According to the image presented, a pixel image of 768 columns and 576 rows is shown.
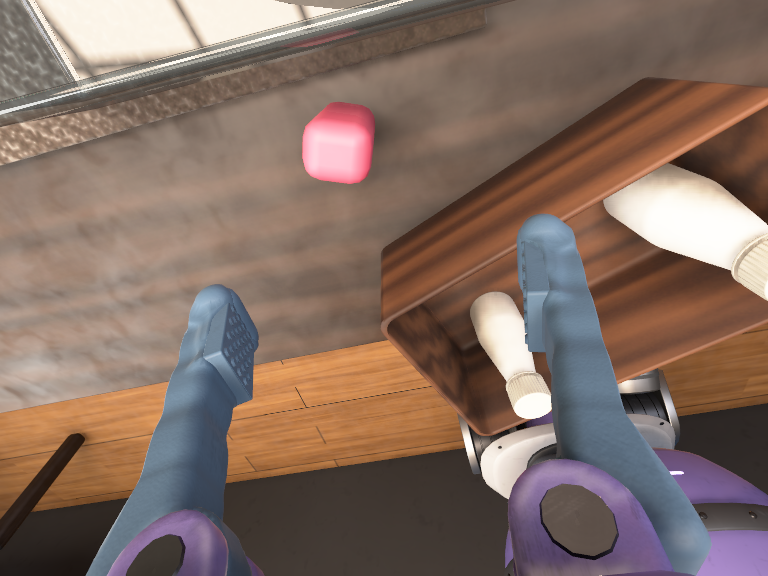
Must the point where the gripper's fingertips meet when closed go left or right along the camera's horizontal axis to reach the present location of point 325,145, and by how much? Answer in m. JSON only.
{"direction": "left", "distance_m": 0.025}

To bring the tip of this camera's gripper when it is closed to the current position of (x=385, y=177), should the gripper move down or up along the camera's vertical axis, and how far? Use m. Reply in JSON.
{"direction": "up", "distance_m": 0.080}

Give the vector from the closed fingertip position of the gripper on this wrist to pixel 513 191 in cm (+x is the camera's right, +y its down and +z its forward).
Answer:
(8.5, -5.9, 9.4)

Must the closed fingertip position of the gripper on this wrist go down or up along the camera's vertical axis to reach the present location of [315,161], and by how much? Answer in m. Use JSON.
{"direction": "up", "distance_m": 0.059}

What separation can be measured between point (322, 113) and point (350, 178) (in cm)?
4.0

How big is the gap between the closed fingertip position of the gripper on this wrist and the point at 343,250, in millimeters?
171

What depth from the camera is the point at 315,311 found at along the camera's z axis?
33.5cm

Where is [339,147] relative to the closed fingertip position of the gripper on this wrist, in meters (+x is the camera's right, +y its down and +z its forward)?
(-0.018, -0.065, 0.036)

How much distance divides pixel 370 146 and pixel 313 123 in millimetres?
29

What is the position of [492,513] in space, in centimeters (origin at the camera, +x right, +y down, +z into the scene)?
(43.4, 90.1, 144.6)

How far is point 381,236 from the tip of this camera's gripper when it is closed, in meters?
0.164

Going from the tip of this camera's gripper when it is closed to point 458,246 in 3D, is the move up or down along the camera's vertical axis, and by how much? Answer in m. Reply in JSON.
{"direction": "up", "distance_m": 0.023}

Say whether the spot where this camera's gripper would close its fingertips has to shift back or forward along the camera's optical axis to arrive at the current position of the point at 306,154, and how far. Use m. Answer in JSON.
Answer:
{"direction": "forward", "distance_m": 0.040}

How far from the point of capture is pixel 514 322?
0.283 m

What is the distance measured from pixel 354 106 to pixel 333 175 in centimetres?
7.1

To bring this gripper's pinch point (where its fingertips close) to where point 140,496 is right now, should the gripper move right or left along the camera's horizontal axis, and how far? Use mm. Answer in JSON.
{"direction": "left", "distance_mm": 45}

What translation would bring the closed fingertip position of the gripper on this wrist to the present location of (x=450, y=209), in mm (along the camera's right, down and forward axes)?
(52, -56, 132)

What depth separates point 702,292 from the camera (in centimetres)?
25.2

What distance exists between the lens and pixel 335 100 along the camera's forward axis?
9.49 inches

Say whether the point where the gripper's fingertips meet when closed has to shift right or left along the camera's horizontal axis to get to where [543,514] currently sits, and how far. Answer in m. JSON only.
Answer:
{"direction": "right", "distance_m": 0.025}
